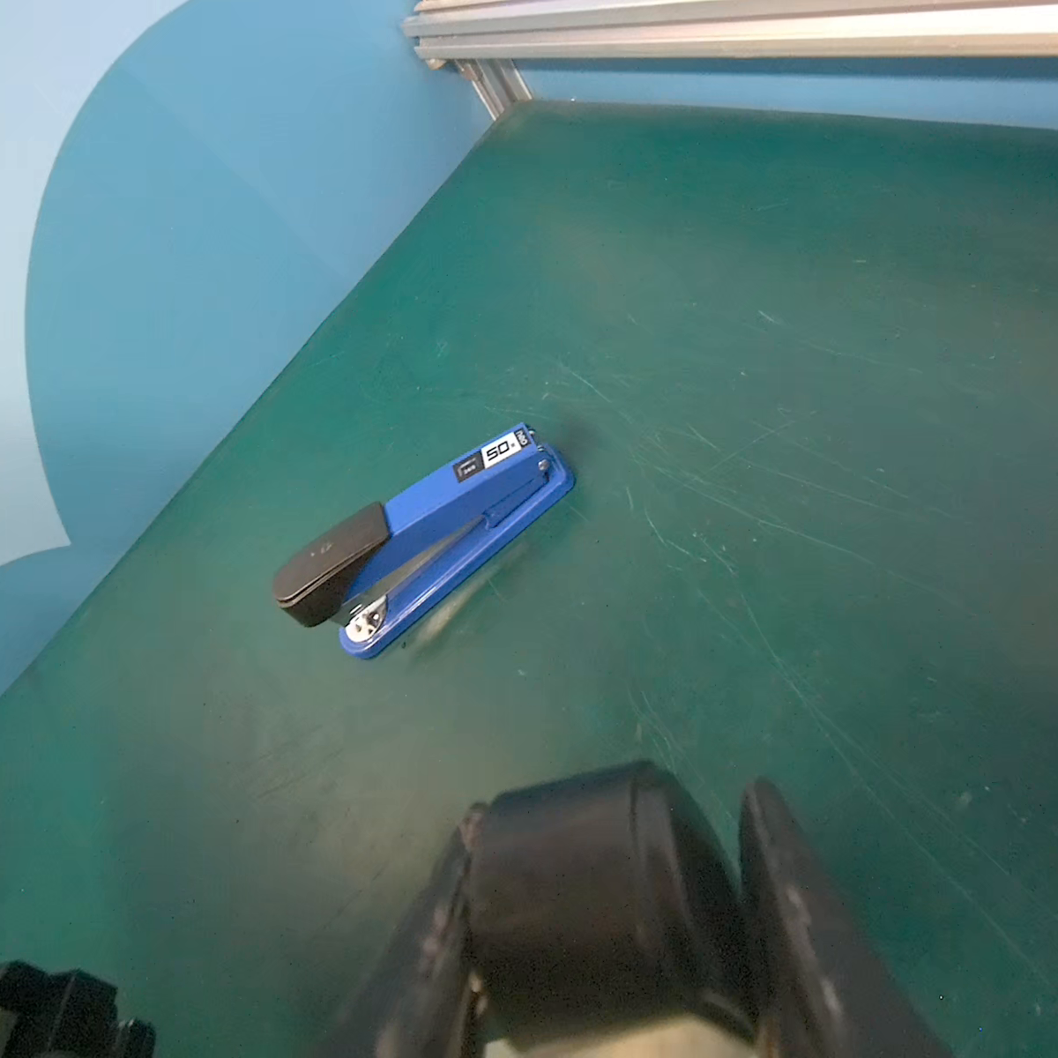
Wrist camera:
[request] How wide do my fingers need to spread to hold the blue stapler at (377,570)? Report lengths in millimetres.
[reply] Around 54 mm across.
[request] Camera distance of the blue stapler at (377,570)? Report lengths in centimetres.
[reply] The camera is 29.1 cm from the blue stapler at (377,570).
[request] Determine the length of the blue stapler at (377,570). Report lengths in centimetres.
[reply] It comes to about 14.1 cm.
